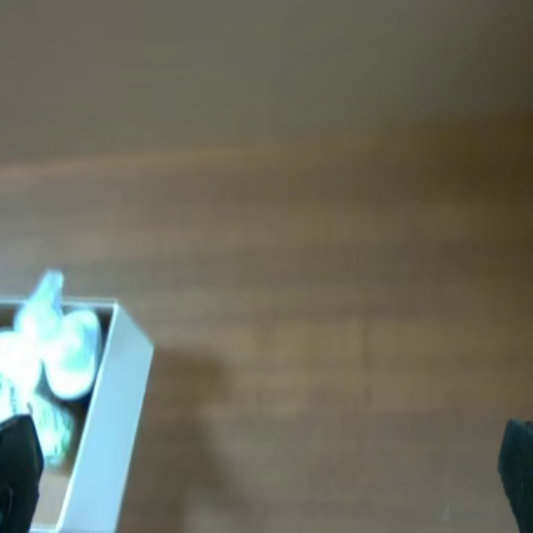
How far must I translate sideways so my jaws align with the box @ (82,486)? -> For the fingers to line up with the box @ (82,486), the hand should shift 15.7cm to the left.
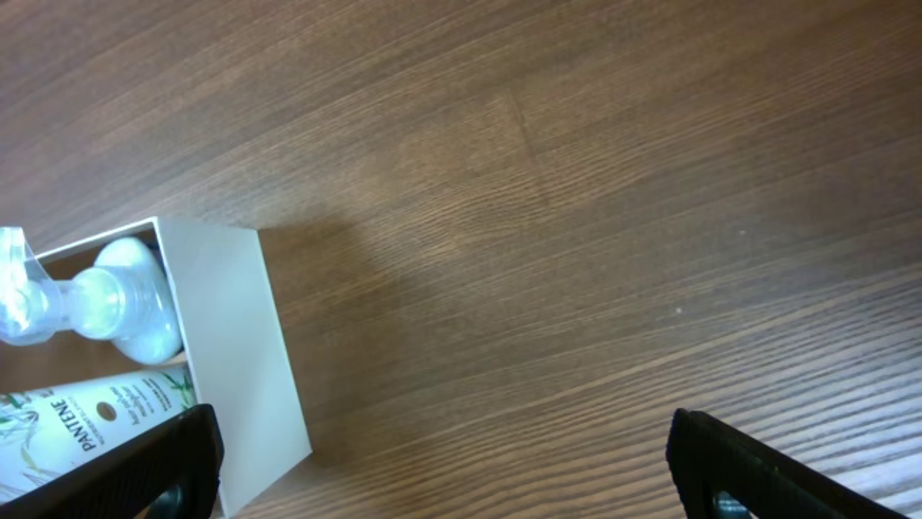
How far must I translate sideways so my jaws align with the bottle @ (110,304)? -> For the fingers to line up with the bottle @ (110,304), the hand should shift 19.3cm to the left.
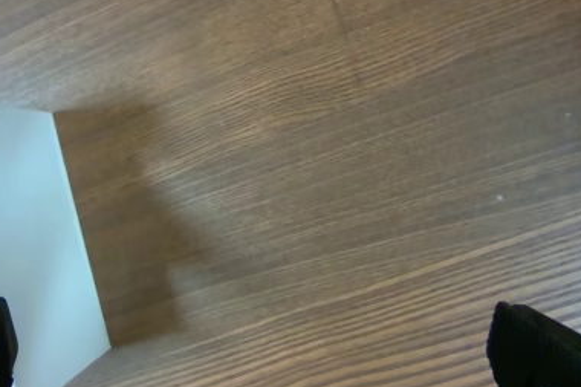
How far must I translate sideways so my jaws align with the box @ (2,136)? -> For the fingers to line up with the box @ (2,136), the hand should shift 16.9cm to the left.
